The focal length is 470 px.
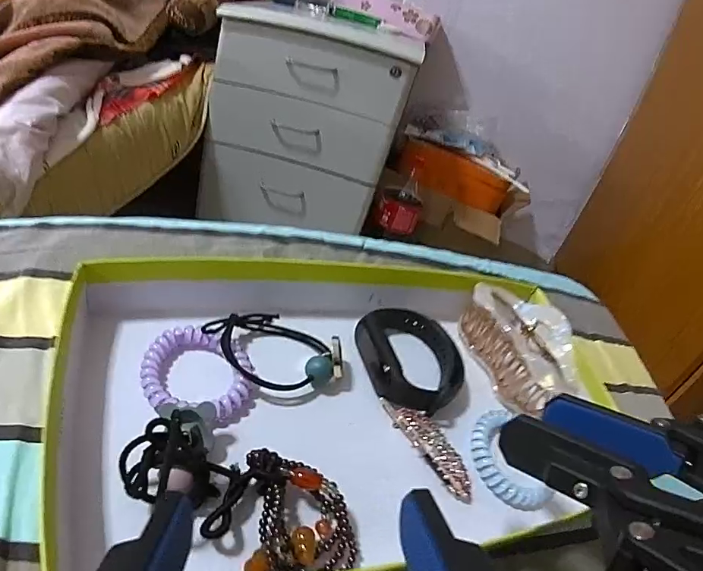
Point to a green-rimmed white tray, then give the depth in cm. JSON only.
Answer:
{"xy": [62, 390], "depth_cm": 15.0}

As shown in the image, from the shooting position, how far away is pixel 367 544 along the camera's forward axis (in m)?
0.16

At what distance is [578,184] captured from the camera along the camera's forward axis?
4.358 feet

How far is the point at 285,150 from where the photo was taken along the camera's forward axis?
96.0cm

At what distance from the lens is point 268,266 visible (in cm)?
23.3

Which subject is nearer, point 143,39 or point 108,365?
point 108,365

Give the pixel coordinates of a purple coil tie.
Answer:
(191,374)

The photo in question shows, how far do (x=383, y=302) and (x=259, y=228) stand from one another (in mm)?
102

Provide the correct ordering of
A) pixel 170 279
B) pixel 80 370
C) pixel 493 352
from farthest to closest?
pixel 493 352, pixel 170 279, pixel 80 370

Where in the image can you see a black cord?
[164, 463]

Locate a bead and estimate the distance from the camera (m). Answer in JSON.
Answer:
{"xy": [293, 362], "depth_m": 0.226}

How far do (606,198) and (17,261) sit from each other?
1.37 meters

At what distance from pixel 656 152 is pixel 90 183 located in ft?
3.98

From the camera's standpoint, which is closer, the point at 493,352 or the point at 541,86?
the point at 493,352

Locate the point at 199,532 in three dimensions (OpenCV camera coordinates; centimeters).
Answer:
(-5.5, 8.9, 14.6)

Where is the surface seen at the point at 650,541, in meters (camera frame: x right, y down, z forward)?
(0.073, 0.054, 0.081)

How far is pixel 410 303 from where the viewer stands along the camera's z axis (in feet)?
0.91

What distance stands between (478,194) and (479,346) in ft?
3.24

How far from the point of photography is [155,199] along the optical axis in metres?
1.11

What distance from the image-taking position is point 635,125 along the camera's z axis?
1.10 metres

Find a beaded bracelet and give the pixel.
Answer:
(301, 526)

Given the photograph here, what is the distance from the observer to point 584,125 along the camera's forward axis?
48.24 inches

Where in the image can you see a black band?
[406, 362]
